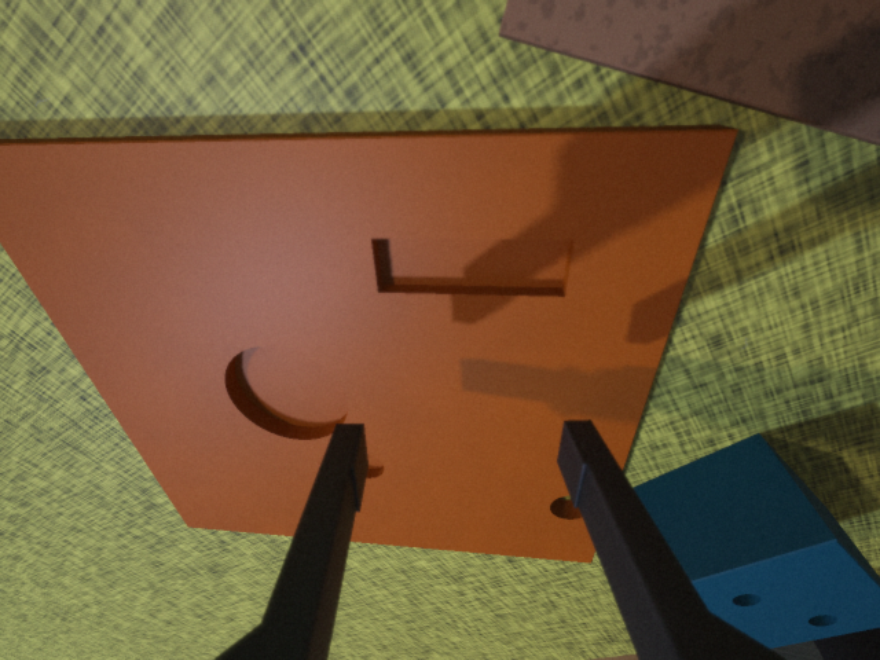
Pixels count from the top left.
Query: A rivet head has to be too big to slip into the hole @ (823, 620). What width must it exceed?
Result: 1 centimetre
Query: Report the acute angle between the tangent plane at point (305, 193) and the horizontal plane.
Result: 0°
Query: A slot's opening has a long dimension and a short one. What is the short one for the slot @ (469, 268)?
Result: 2 centimetres
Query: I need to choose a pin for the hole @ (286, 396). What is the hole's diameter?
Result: 5 centimetres
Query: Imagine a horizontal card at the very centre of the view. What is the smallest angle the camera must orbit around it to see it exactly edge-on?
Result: 56°
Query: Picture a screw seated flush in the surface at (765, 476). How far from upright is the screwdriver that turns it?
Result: 90°
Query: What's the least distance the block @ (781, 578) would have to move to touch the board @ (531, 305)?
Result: 1 centimetre
